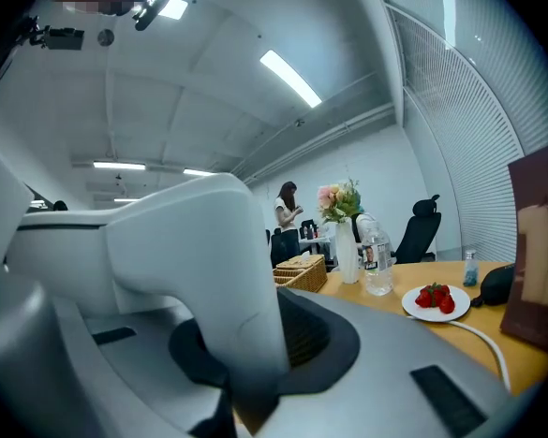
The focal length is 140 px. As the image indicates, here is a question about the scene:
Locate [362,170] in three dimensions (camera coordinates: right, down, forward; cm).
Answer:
(185.4, -99.5, 260.6)

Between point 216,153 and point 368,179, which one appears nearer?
point 368,179

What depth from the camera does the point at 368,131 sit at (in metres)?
2.435

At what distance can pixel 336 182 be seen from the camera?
118.95 inches

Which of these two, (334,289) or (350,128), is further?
(350,128)

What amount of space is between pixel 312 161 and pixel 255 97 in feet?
6.626

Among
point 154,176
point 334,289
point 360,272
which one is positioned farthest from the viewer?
point 154,176

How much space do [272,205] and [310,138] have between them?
2232 mm

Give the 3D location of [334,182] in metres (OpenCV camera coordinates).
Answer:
(1.393, -0.841, 3.054)

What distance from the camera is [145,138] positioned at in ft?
8.288

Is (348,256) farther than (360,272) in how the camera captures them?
No

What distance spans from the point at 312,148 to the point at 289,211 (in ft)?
6.862

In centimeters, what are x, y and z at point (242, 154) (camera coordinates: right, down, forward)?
(-105.4, -215.7, 442.6)

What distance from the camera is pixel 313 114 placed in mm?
2743

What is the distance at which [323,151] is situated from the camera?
321.7 centimetres

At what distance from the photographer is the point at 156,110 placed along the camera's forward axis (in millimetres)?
2006

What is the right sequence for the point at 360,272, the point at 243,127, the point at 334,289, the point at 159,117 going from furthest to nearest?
the point at 243,127, the point at 159,117, the point at 360,272, the point at 334,289

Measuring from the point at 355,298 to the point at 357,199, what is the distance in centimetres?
30.1

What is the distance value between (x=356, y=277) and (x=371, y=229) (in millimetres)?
195

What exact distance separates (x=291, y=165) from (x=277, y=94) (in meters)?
1.889

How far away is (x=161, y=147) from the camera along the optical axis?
3063mm

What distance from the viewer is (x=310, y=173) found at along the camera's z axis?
3.502 metres

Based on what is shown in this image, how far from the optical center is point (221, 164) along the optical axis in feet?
15.420
